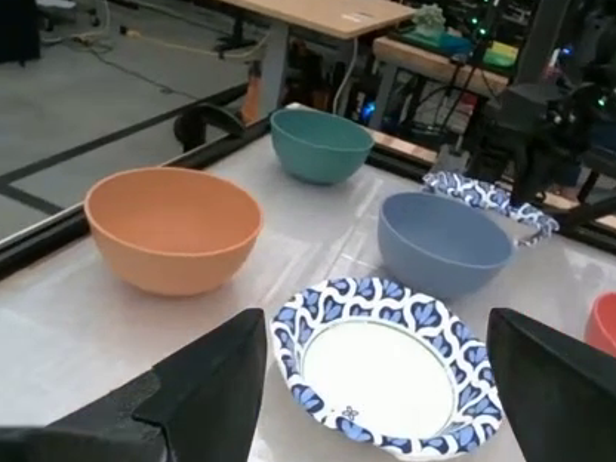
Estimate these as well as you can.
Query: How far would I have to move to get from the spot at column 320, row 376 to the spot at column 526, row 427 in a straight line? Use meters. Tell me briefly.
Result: About 0.315 metres.
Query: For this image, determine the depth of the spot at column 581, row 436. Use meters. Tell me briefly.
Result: About 0.069 metres from the camera.
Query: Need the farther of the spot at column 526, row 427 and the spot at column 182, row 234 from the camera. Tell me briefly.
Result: The more distant is the spot at column 182, row 234.
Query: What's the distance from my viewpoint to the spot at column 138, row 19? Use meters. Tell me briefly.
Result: It's 4.242 metres away.
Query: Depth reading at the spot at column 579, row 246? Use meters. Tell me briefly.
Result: The depth is 0.744 metres.
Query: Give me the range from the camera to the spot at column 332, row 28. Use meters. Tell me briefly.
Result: Its depth is about 1.781 metres.
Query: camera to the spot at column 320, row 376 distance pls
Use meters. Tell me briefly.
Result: Roughly 0.388 metres.
